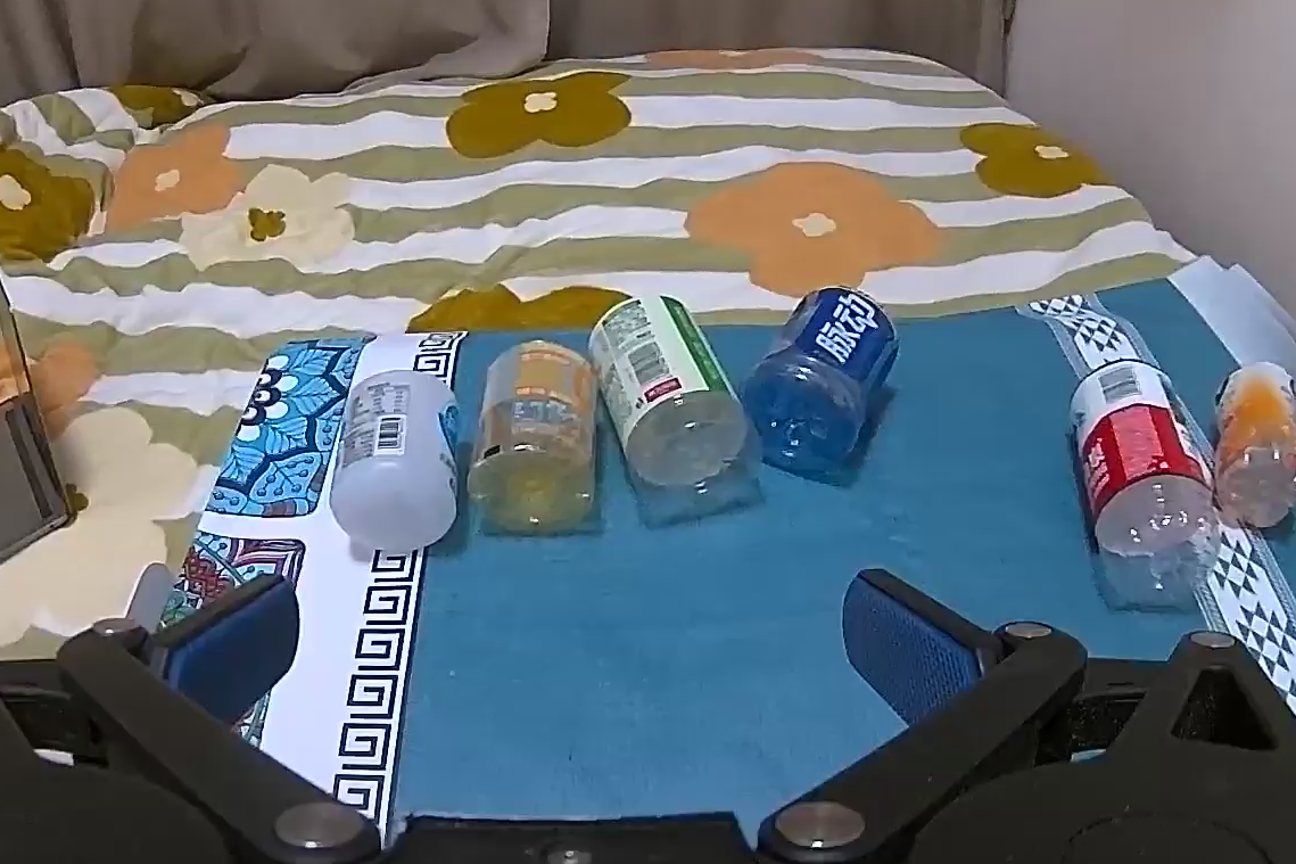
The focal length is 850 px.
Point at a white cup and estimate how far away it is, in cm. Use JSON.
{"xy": [397, 459], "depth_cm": 38.2}
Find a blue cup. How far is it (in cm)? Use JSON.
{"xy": [822, 385], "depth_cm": 39.8}
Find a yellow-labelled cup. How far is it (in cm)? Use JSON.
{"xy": [534, 438], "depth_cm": 38.6}
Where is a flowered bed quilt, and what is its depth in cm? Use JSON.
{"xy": [475, 191], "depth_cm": 106.0}
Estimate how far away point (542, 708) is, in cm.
34.5
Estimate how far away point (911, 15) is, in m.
1.441
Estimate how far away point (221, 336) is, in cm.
88.2
